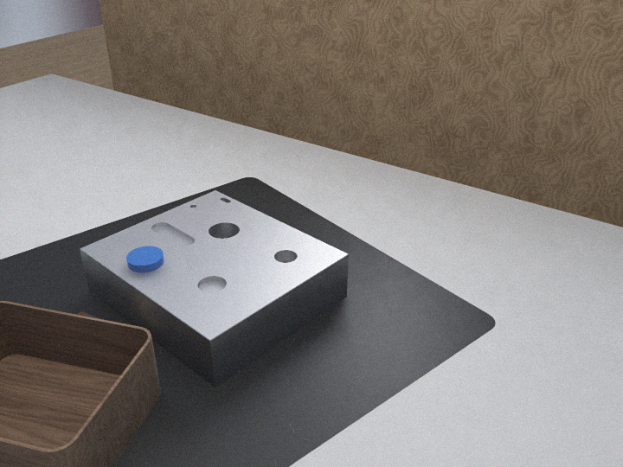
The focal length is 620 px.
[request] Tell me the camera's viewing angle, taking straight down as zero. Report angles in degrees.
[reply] 59°
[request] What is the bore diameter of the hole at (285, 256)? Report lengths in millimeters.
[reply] 21 millimeters
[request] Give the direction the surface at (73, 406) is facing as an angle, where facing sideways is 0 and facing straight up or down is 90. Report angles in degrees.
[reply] 90°
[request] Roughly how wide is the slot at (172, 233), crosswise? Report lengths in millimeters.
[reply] 19 millimeters
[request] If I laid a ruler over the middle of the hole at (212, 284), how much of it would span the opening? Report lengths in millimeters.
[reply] 25 millimeters
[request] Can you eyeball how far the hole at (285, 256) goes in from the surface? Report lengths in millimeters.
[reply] 12 millimeters
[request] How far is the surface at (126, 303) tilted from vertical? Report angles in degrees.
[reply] 0°
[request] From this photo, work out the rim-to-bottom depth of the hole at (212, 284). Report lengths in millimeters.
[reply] 5 millimeters
